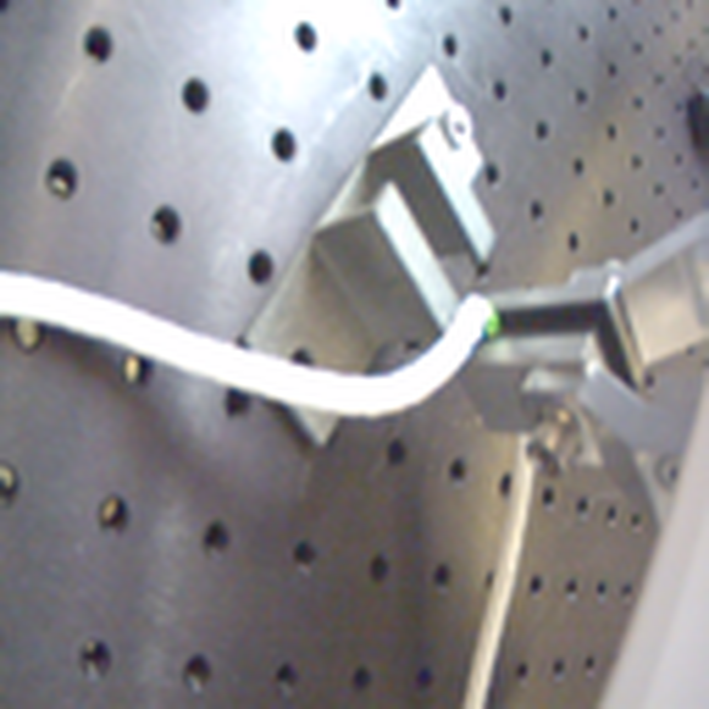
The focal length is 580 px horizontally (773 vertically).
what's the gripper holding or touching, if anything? a white cable or its connector
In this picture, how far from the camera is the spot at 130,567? I'd say 11.3cm.
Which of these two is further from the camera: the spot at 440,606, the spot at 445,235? The spot at 440,606 sits farther back.
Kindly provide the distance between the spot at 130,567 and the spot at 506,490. ~12.3cm
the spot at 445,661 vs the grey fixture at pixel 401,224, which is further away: The spot at 445,661, by depth.
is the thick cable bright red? no, the thick cable is white.
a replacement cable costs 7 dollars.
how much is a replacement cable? 7 dollars
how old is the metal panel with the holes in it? can't tell from the photo
